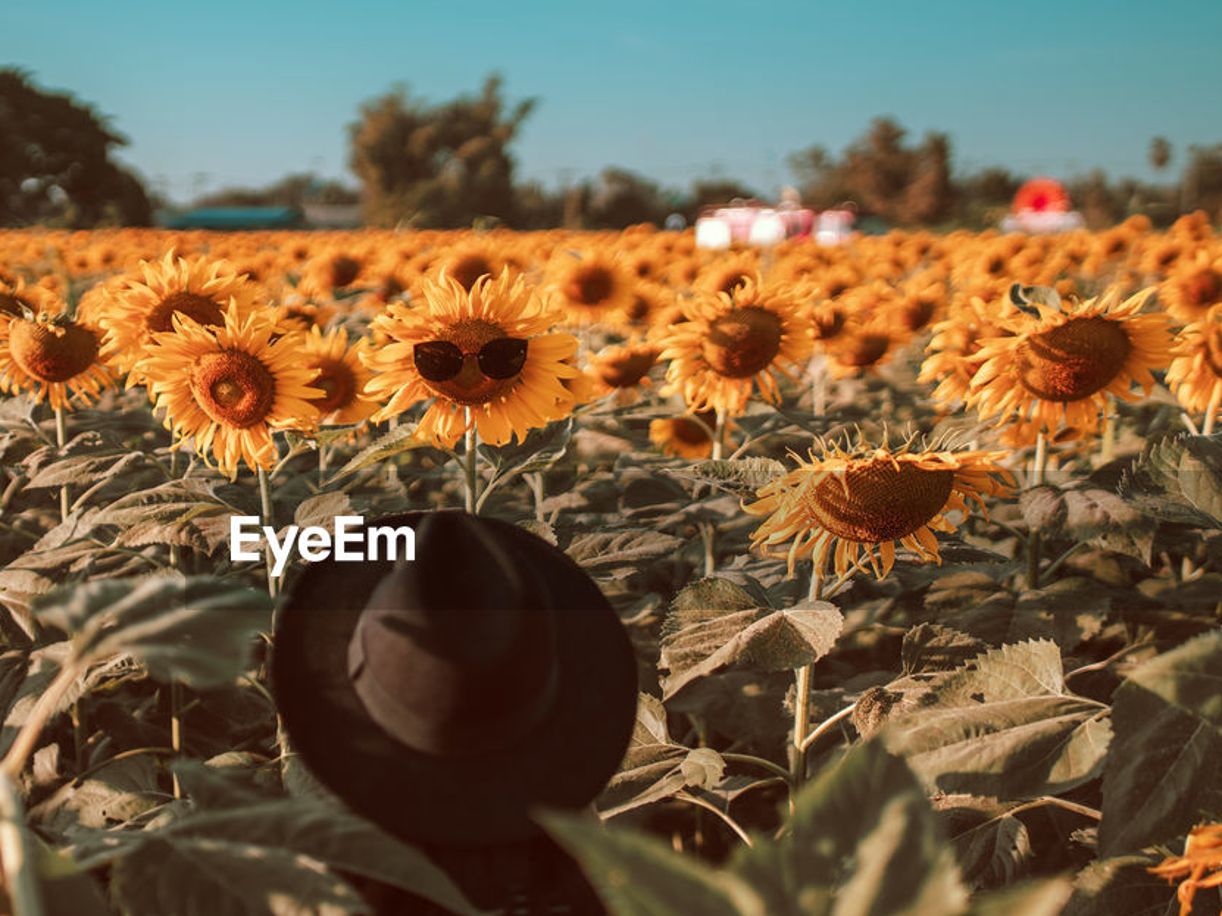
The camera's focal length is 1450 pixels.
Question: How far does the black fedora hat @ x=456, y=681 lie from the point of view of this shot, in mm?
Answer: Approximately 1361 mm.

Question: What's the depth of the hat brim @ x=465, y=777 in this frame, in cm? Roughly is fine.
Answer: Approximately 141 cm.

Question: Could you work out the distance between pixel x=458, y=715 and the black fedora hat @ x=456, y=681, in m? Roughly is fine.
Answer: Approximately 0.04 m.

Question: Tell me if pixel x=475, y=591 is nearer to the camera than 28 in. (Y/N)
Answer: N.

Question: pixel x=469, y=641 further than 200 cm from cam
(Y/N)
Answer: N.

